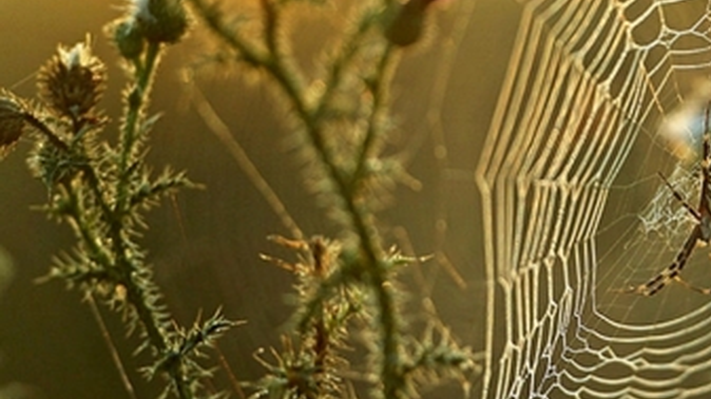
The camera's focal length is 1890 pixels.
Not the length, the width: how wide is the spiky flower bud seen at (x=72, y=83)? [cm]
1.3 cm

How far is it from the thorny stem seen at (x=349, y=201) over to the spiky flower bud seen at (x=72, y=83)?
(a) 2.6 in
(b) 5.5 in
a

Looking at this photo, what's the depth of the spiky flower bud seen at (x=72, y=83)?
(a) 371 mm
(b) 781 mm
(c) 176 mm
a

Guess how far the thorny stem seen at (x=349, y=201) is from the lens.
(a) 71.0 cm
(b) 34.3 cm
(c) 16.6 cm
b

